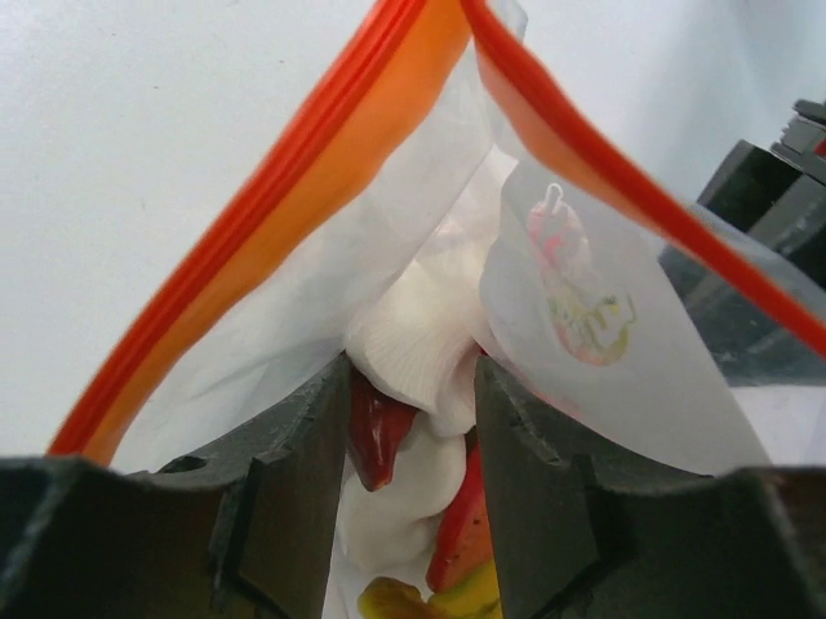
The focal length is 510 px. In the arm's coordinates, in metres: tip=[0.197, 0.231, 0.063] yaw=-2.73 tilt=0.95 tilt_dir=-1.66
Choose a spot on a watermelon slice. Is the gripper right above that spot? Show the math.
Watermelon slice: pixel (462, 540)
Where the gripper would land: (377, 355)
Gap right in the image ≈ 0.050 m
Gap up in the image ≈ -0.088 m
Image right, in the arm's axes = (cos(yaw), sin(yaw)) = (cos(-2.73), sin(-2.73)) = (-0.916, -0.400)
Image up, in the arm's axes = (-sin(yaw), cos(yaw)) = (0.400, -0.916)
Move = gap right × image right + gap up × image up = 0.050 × (-0.916, -0.400) + (-0.088) × (0.400, -0.916) = (-0.081, 0.061) m
Goal = tip + move = (0.197, 0.231) + (-0.081, 0.061) = (0.116, 0.292) m
Length of the move = √((-0.081)² + 0.061²) = 0.101 m
Lined up (within 0.02 m)? 0.101 ≥ 0.02, so no
